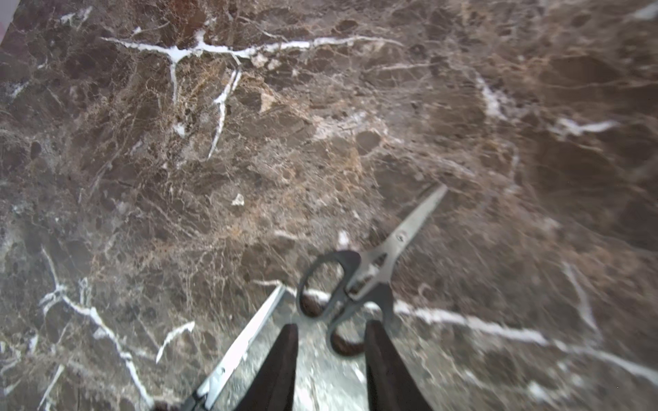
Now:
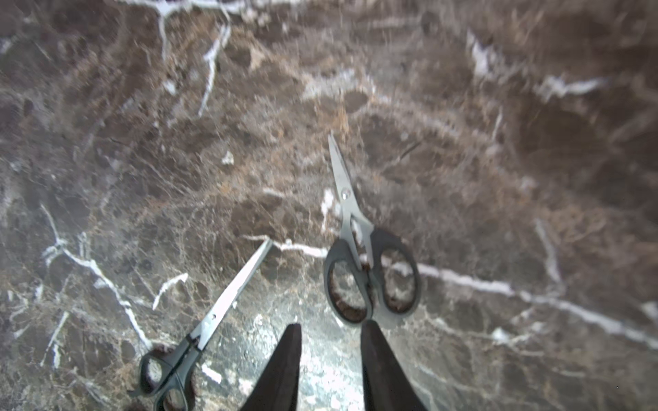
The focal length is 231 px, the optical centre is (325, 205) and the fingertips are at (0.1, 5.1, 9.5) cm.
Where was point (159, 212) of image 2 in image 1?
[165, 256]
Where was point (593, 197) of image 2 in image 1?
[621, 238]
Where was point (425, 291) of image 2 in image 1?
[451, 340]
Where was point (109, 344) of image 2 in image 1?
[107, 402]
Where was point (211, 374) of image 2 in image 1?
out of view
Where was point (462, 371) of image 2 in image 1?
out of view
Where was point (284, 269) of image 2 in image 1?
[298, 316]
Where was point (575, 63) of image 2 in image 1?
[587, 105]
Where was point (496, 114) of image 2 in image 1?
[511, 154]
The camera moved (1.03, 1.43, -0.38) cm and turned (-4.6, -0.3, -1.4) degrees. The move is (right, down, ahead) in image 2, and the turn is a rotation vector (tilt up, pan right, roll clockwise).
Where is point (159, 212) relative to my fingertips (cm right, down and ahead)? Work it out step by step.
In image 1: (165, 256)
Lens distortion: small, but non-square pixels can throw off triangulation
Depth by eye ~ 18.9 cm
Right of the camera = (x - centre x) * depth / focal length = (159 - 325) * 18.9 / 231 = -13.6 cm
Down from the camera = (y - centre y) * depth / focal length = (212 - 205) * 18.9 / 231 = 0.6 cm
Offset = (right, down, depth) - fingertips = (-13.6, 0.6, 18.9) - (0.1, 5.1, 9.5) = (-13.7, -4.5, 9.4) cm
Would the fingertips close on that exact spot? no
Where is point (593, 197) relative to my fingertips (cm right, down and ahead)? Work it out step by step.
In image 1: (621, 238)
Lens distortion: small, but non-square pixels can throw off triangulation
Depth by eye ~ 12.6 cm
Right of the camera = (x - centre x) * depth / focal length = (593 - 325) * 12.6 / 231 = 14.6 cm
Down from the camera = (y - centre y) * depth / focal length = (197 - 205) * 12.6 / 231 = -0.4 cm
Offset = (right, down, depth) - fingertips = (14.6, -0.4, 12.6) - (0.1, 5.1, 9.5) = (14.5, -5.5, 3.1) cm
Would the fingertips close on that exact spot? no
